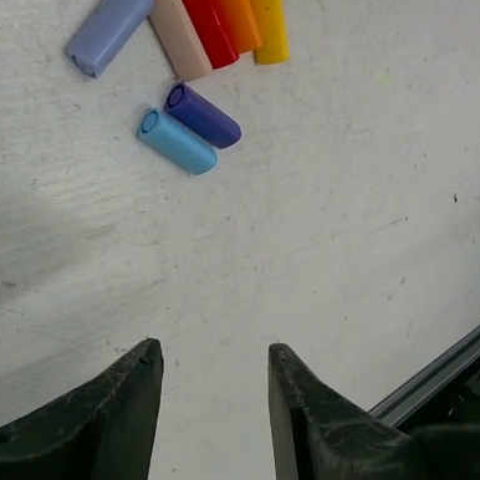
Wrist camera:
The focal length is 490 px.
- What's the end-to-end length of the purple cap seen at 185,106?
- Around 3.2 cm long.
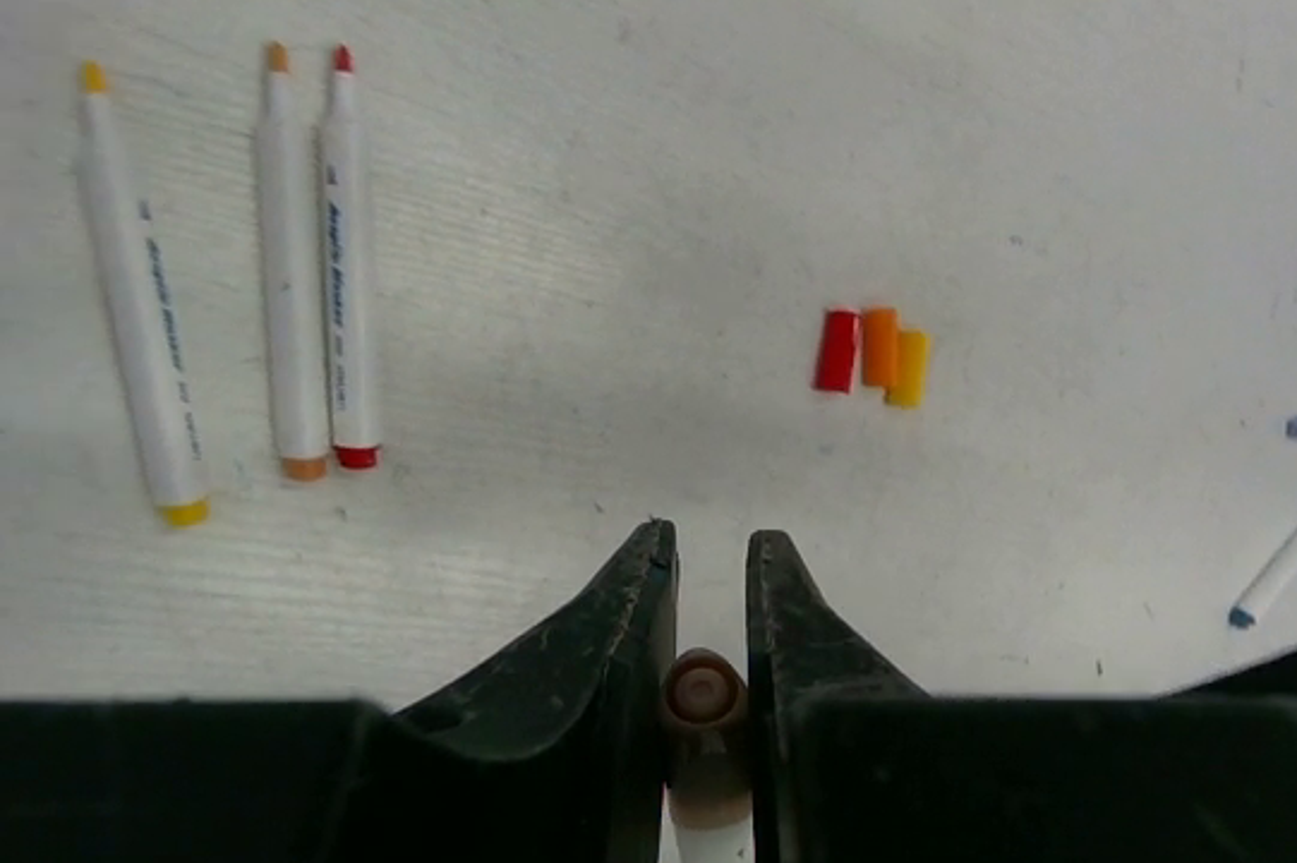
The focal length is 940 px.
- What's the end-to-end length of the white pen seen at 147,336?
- Around 11.4 cm long.
